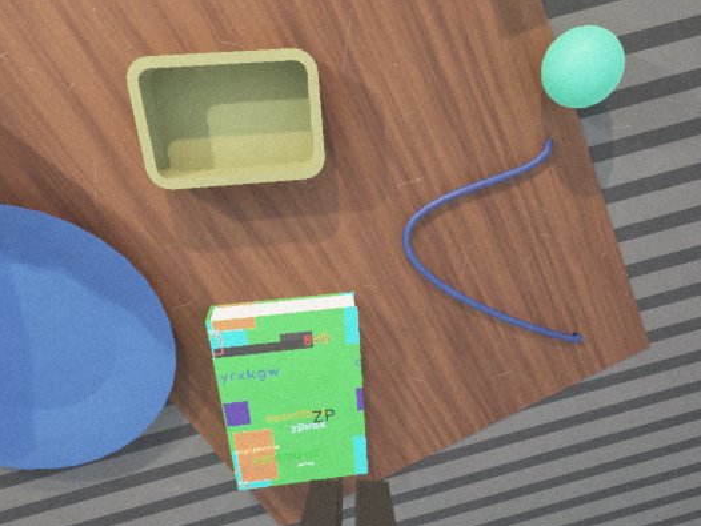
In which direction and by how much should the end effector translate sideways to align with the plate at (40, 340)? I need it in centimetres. 26.7 cm left
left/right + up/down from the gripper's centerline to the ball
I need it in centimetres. 15.4 cm right; 5.6 cm up
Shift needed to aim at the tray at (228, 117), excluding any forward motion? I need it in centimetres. 9.7 cm left; 1.9 cm up
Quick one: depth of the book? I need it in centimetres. 44.0 cm
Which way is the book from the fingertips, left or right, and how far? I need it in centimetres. 5.9 cm left
